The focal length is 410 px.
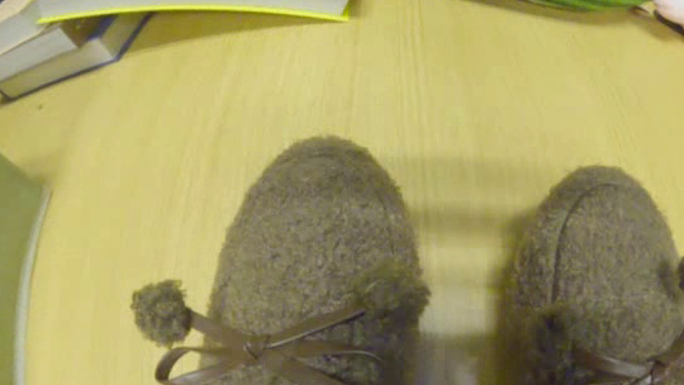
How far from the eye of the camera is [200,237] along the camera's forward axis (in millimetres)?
233

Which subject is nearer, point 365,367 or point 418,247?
point 365,367

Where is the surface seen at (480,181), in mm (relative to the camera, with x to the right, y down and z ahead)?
(79, -10, 231)

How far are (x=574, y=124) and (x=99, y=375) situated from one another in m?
0.352

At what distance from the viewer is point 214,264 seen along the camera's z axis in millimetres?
225

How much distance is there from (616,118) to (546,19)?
122 millimetres

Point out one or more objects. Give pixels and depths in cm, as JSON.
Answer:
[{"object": "wooden table", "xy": [440, 101], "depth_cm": 25.9}]

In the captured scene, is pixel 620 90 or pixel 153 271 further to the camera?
pixel 620 90

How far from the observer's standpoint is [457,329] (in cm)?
19.2

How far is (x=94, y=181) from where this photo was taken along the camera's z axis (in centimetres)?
26.5

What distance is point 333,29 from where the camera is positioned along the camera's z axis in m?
0.302

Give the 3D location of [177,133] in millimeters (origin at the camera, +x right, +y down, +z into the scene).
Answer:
(-112, -52, 271)

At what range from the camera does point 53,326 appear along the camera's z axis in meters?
0.218

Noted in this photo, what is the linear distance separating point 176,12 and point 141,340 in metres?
0.338

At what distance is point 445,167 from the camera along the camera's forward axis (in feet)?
0.777

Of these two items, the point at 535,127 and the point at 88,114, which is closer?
the point at 535,127

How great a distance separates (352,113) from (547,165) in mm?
125

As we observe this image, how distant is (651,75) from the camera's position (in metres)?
0.266
